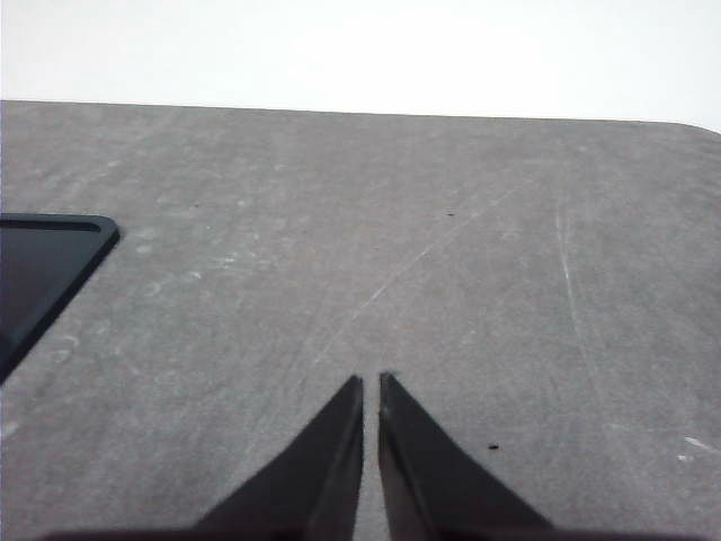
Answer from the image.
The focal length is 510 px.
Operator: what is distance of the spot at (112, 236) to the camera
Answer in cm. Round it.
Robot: 39cm
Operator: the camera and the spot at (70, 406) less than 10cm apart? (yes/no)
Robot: No
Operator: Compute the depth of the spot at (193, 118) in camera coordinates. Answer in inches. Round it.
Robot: 26in
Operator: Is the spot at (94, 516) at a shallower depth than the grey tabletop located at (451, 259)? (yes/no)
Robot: Yes
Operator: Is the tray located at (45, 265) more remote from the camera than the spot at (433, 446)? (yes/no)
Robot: Yes
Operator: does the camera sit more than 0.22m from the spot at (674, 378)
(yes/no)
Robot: Yes
